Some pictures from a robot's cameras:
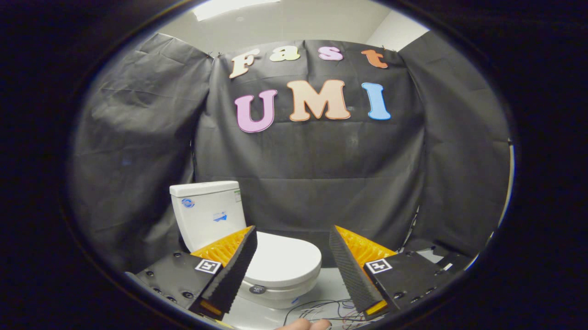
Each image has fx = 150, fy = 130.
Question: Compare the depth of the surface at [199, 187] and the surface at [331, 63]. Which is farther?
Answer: the surface at [331, 63]

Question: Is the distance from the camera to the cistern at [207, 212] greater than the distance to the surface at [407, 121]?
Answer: no

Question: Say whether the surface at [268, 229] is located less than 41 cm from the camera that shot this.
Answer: no

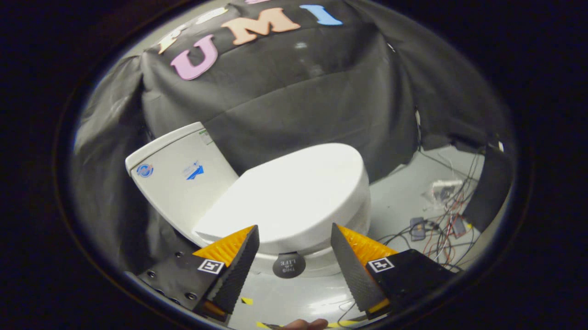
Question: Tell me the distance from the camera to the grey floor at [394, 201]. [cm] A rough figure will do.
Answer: ~58 cm

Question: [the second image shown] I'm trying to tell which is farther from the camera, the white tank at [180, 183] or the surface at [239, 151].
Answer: the surface at [239, 151]

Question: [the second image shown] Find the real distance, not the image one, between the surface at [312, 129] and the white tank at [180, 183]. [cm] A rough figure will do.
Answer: ~60 cm

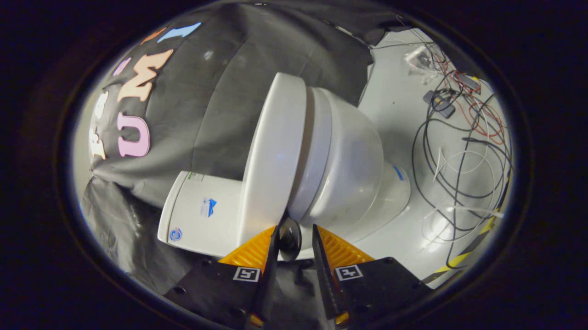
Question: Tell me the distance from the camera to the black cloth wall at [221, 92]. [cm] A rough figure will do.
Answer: ~51 cm

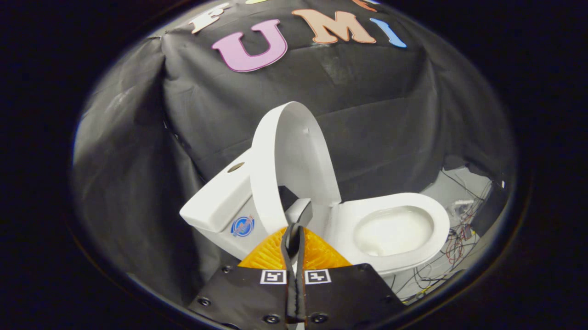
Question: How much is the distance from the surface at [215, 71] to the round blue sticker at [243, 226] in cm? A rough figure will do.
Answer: ~67 cm

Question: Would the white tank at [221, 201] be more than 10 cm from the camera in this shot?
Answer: yes

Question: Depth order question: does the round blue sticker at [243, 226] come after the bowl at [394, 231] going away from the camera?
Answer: no

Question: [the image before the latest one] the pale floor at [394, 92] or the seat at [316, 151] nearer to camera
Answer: the seat

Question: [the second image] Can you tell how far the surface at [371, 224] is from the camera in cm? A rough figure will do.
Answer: ~54 cm

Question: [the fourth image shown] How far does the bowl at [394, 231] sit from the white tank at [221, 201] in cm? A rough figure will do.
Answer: ~51 cm

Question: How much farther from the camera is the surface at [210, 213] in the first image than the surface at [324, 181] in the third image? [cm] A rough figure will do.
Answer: 39 cm

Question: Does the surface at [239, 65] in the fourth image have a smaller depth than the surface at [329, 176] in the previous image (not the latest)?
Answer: no

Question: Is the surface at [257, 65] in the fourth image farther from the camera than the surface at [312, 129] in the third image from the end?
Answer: no

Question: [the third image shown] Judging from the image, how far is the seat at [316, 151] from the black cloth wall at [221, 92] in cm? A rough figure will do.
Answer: ~64 cm

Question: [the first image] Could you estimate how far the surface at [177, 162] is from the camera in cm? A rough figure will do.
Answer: ~71 cm

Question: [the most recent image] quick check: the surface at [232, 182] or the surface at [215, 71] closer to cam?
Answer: the surface at [232, 182]

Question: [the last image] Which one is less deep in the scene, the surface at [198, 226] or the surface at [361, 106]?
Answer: the surface at [198, 226]

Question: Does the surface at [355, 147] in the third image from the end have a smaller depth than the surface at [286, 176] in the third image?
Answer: no

